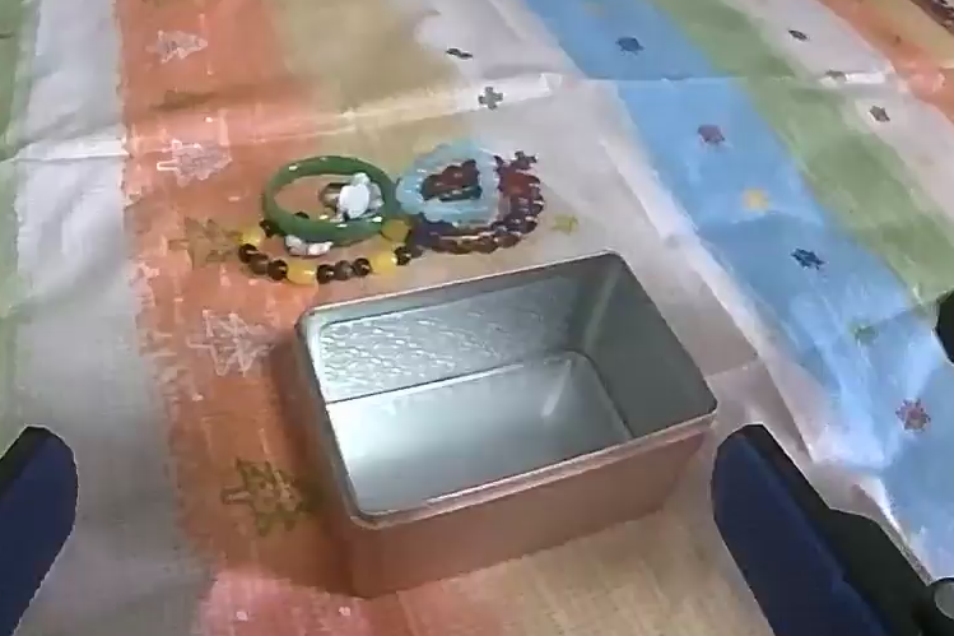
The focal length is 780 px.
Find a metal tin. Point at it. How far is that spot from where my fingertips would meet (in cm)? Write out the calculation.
Where the fingertips would meet: pixel (393, 422), depth ≈ 13.1 cm
Metal tin: pixel (519, 411), depth ≈ 33.8 cm
Ahead = object depth - fingertip depth = 33.8 - 13.1 = 20.7 cm
Right of the fingertips ≈ 5.5 cm
Down from the fingertips ≈ 5.0 cm
Distance = sqrt(ahead^2 + right^2 + down^2) = sqrt(20.7^2 + 5.5^2 + 5.0^2) = 22.0 cm
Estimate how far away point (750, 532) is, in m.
0.096
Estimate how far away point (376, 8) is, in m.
0.580
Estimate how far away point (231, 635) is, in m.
0.248
